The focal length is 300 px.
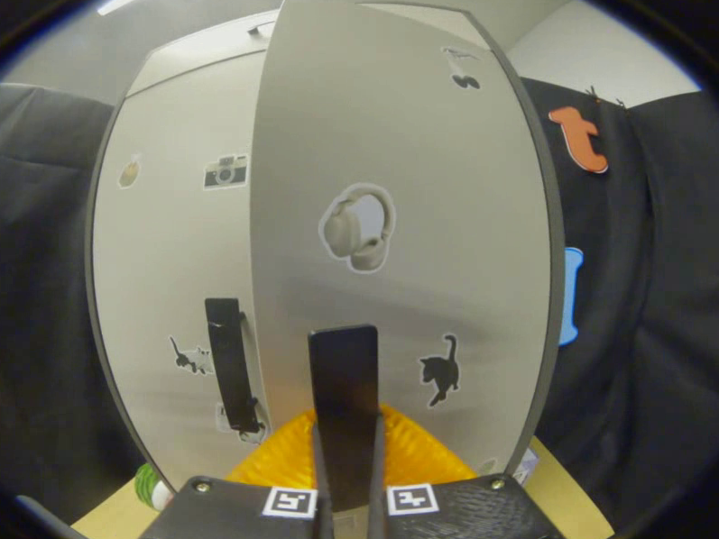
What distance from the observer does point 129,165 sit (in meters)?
0.19

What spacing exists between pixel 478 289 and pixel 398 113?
0.437 ft

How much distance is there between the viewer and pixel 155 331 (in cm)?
17.7

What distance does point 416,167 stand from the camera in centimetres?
15.7

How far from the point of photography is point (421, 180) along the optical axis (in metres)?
0.16

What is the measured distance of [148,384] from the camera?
179 millimetres

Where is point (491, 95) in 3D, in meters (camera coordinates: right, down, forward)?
(0.098, -0.148, 0.161)

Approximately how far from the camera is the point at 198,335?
7.10 inches

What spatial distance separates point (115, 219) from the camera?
0.17 meters

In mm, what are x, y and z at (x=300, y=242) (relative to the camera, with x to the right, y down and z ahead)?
(-31, -17, 150)

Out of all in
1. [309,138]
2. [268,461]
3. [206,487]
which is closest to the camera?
[206,487]

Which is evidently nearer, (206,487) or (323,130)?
(206,487)

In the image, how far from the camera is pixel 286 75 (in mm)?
142

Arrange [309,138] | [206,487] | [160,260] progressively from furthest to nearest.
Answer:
[160,260] → [309,138] → [206,487]

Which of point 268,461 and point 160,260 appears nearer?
point 268,461

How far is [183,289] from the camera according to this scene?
0.18m

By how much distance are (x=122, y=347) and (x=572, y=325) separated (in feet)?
1.95

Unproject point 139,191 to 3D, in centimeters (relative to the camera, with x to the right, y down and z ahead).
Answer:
(-17.7, -7.7, 17.8)

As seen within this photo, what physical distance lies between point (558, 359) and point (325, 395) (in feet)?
1.51

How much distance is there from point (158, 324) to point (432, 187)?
0.22 m

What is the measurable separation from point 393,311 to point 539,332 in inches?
4.39

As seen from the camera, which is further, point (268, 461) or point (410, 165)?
point (410, 165)

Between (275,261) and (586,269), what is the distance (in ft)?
1.57
